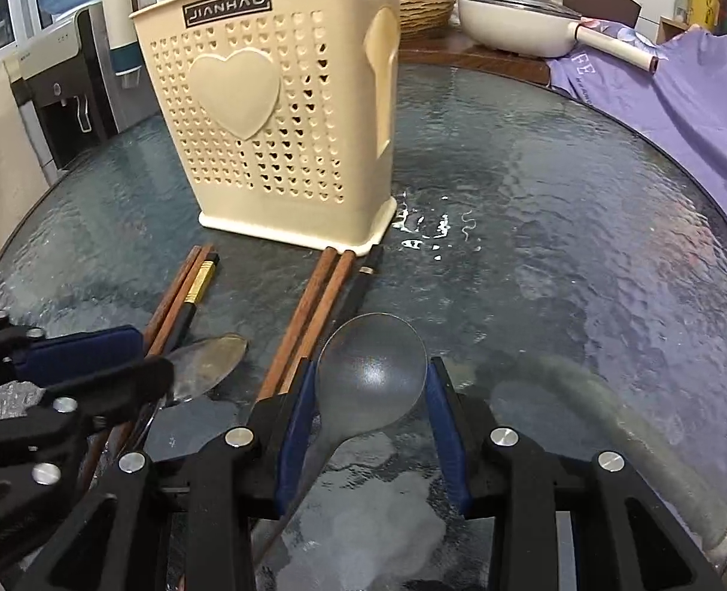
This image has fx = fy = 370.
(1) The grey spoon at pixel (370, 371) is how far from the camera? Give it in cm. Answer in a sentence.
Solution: The distance between the lens and the grey spoon at pixel (370, 371) is 11.6 cm.
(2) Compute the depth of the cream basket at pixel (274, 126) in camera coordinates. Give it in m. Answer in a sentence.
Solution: The cream basket at pixel (274, 126) is at a depth of 0.163 m.
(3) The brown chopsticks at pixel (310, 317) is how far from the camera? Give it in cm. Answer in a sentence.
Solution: The camera is separated from the brown chopsticks at pixel (310, 317) by 18.2 cm.
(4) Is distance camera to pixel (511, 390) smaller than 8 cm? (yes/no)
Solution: no
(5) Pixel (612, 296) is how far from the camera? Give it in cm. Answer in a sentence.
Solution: Measured from the camera, pixel (612, 296) is 18.2 cm away.
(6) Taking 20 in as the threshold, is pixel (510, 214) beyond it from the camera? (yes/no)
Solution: no
